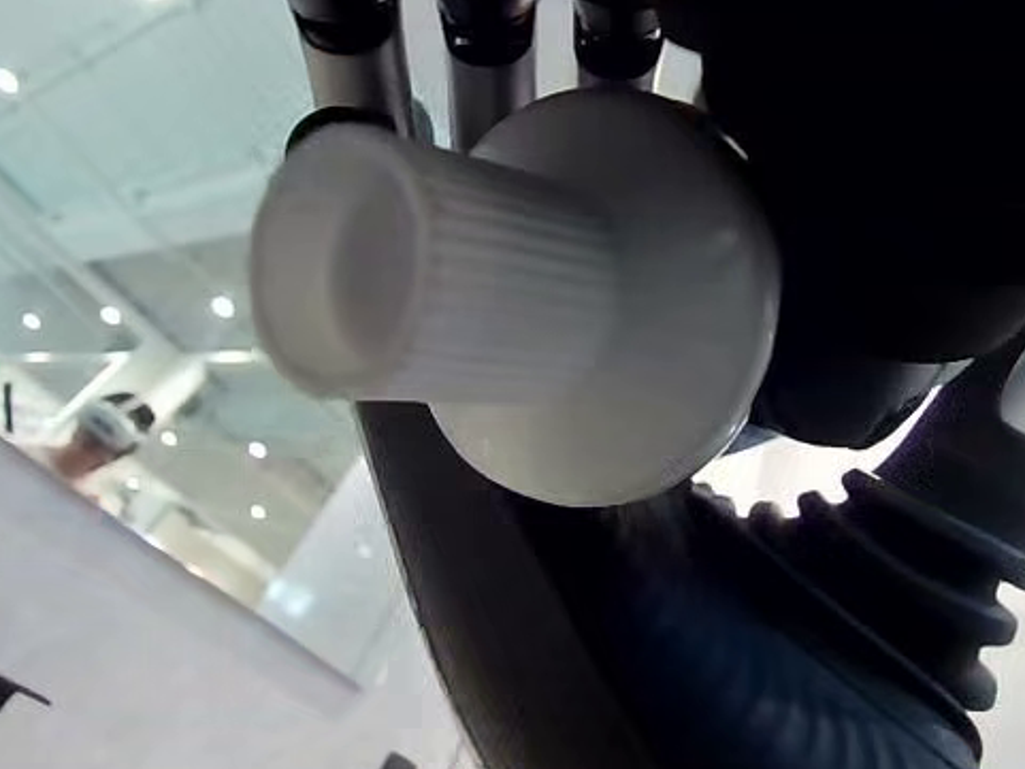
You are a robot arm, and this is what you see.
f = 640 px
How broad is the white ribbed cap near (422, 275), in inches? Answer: My estimate is 0.9 inches.
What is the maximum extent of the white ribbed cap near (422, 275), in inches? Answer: Around 1.4 inches, longest side.
